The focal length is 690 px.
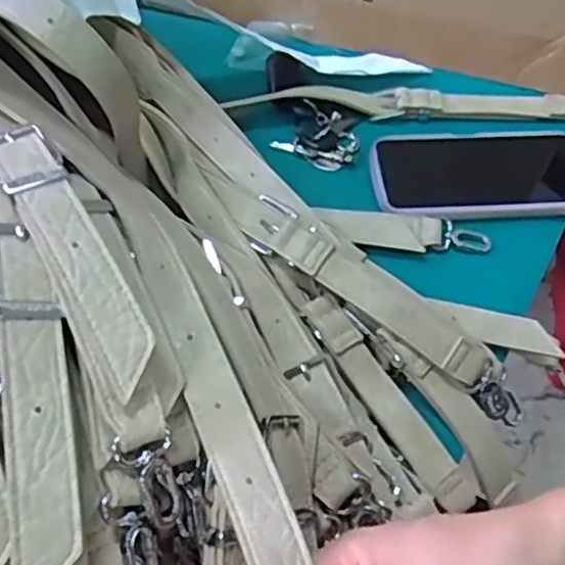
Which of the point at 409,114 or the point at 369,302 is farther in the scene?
the point at 409,114

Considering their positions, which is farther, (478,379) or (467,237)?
(467,237)

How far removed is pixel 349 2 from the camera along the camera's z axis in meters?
0.626

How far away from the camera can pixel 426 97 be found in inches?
22.52

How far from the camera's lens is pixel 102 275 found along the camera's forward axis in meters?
0.295

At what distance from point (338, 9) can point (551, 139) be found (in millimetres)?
233

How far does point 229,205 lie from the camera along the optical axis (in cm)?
44.1

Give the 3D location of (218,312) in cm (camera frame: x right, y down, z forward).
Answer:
(-3.2, 1.5, 35.0)

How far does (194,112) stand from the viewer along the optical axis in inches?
19.48

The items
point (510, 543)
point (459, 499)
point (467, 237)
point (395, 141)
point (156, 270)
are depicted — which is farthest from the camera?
point (395, 141)

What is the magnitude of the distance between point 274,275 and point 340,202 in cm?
12.3

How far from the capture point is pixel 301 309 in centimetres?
41.5

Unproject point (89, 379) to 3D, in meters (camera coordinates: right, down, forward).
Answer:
(-0.078, 0.039, 0.281)

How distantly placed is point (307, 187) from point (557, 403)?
894mm

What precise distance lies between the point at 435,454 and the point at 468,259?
0.160 m

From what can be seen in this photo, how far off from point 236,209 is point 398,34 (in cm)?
29.5

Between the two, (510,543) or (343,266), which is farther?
(343,266)

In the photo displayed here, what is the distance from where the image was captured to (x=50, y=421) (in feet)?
0.872

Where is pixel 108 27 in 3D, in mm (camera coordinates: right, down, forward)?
(-131, -194, 532)

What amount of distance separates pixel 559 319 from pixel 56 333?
1.038 meters

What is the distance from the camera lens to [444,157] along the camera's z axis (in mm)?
553

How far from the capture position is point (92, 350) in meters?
0.282

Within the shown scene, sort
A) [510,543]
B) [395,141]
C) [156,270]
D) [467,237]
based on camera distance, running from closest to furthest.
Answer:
[510,543] → [156,270] → [467,237] → [395,141]
